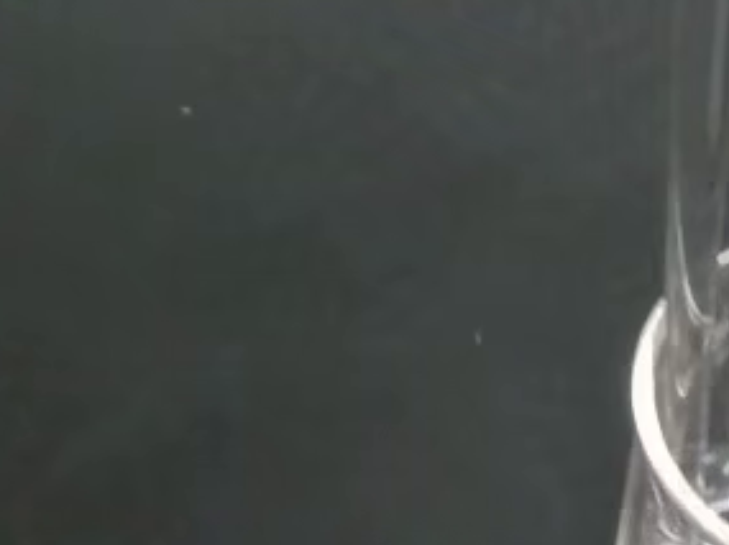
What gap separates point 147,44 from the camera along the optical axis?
44.9 centimetres

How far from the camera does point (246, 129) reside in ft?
1.399

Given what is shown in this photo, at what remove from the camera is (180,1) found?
1.512 feet

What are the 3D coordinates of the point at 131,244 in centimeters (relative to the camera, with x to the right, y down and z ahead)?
(-5.8, -0.7, 40.2)

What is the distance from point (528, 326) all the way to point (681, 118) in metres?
0.080

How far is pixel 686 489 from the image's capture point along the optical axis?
0.782 feet

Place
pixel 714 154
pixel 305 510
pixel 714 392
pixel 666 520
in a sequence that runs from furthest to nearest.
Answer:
pixel 714 154
pixel 305 510
pixel 714 392
pixel 666 520

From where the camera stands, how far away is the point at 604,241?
39.7cm

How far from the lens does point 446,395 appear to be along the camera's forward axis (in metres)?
0.369

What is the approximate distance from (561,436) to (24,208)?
0.150 meters

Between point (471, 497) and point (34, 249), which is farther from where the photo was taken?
point (34, 249)

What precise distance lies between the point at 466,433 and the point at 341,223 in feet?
0.235

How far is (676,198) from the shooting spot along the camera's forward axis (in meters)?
0.397

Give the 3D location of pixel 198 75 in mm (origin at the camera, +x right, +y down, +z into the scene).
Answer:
(-46, -55, 441)

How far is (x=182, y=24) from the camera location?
0.454m

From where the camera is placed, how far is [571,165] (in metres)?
0.415

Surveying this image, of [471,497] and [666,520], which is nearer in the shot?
[666,520]

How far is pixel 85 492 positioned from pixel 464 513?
0.083 meters

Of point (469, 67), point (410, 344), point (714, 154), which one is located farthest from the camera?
point (469, 67)

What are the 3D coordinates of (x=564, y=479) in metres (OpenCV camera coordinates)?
(0.045, 0.047, 0.353)

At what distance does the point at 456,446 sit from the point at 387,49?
136mm

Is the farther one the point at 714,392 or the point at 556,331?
the point at 556,331

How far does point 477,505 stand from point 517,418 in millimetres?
25
